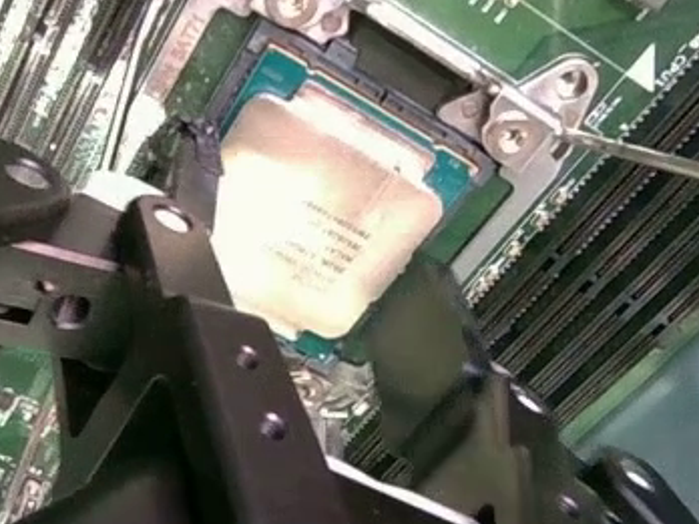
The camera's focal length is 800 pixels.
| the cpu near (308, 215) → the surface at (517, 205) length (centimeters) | 4.2 |
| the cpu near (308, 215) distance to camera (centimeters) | 15.1 |
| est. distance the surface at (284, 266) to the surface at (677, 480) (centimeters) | 9.4 |
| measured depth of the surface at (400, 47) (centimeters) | 14.4 |
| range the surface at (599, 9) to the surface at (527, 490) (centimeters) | 8.8 |
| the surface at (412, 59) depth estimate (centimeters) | 14.6 |
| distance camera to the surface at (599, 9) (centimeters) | 14.5 |
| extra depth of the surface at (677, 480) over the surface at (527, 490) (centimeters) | 7.6 |
